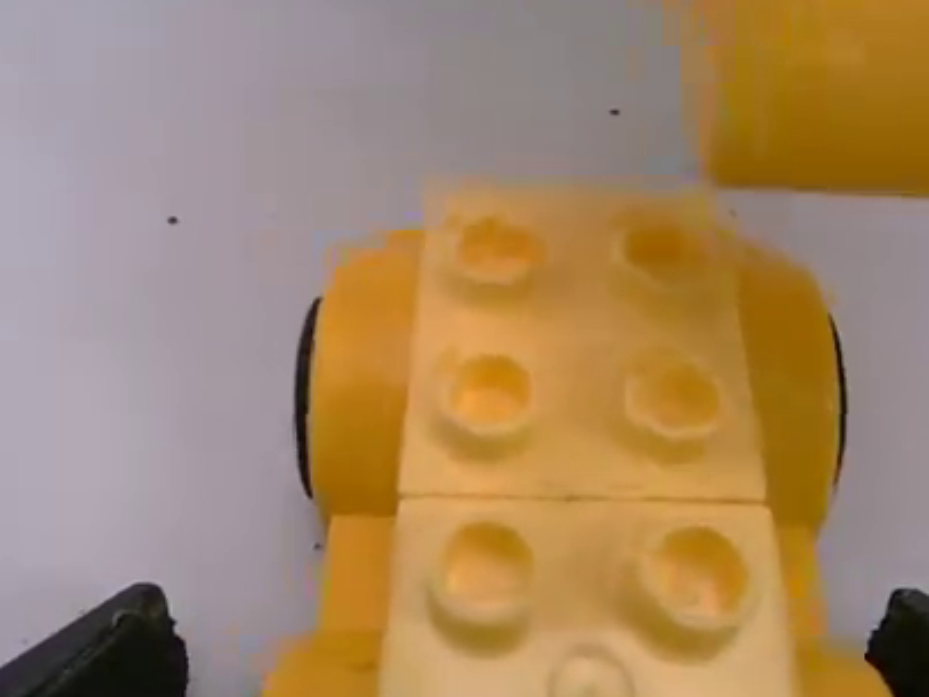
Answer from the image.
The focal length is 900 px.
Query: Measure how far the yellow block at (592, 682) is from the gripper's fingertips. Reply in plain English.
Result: Distance from the fingertips to the yellow block at (592, 682): 2.8 cm.
